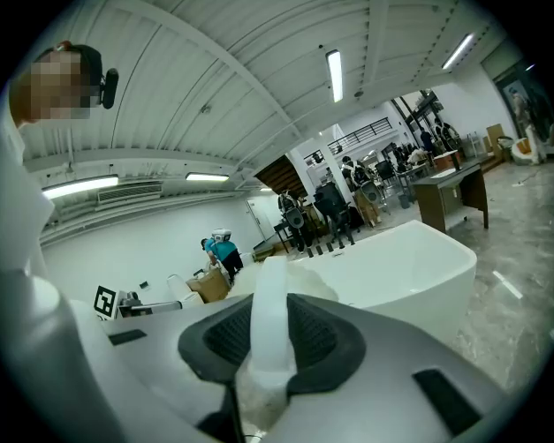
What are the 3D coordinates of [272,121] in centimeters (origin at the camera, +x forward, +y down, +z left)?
(232.7, -199.7, 8.4)

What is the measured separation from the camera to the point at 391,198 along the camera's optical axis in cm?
281.7

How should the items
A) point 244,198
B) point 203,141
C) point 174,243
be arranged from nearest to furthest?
point 203,141, point 174,243, point 244,198

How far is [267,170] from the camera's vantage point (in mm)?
4376

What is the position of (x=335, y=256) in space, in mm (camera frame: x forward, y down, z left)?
(1082, 299, -506)

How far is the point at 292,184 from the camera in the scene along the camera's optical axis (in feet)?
16.23

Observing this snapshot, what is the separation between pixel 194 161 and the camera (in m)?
2.11

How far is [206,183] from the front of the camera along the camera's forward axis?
332.4cm

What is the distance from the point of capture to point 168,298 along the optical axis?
2.00 m

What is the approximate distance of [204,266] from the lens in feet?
9.82

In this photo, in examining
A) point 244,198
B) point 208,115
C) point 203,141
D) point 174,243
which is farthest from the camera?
point 244,198

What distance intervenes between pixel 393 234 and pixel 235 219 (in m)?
4.37

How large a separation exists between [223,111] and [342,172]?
2.59 m

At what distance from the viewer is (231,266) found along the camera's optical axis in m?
2.54

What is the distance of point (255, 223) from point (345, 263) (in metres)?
4.59

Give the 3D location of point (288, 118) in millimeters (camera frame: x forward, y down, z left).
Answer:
(2252, -2003, -224)

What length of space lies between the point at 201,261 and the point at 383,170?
239.15 inches

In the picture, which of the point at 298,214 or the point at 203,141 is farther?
the point at 298,214

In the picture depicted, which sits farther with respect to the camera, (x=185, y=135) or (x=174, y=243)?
(x=174, y=243)

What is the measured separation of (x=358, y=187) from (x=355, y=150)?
631.0cm

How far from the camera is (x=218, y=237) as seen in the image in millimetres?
2517

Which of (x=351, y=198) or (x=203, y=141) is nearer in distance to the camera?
(x=203, y=141)

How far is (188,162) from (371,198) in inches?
137.55
